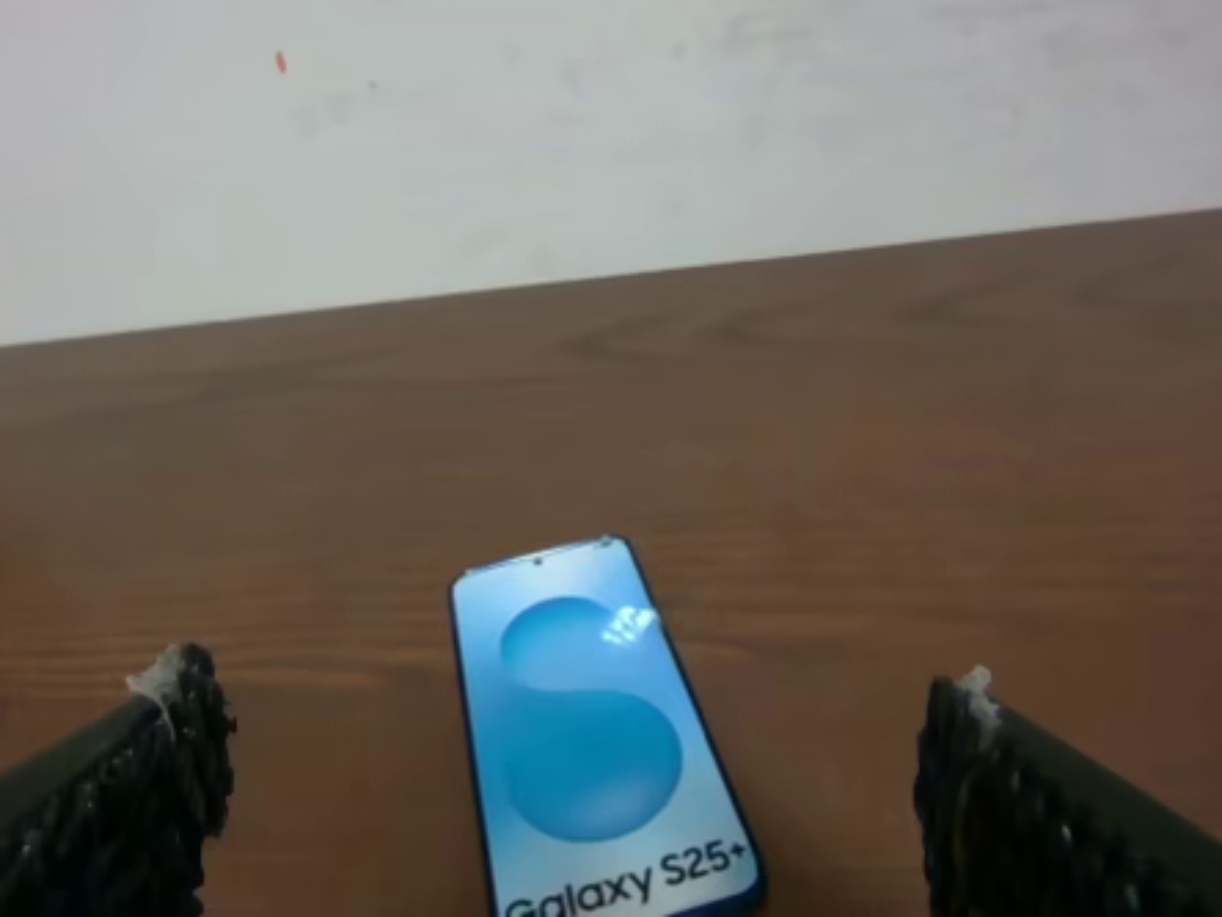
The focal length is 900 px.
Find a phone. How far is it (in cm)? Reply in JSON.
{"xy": [617, 838], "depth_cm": 25.1}
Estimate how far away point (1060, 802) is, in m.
0.07
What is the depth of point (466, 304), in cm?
60.2
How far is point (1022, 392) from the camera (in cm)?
42.7
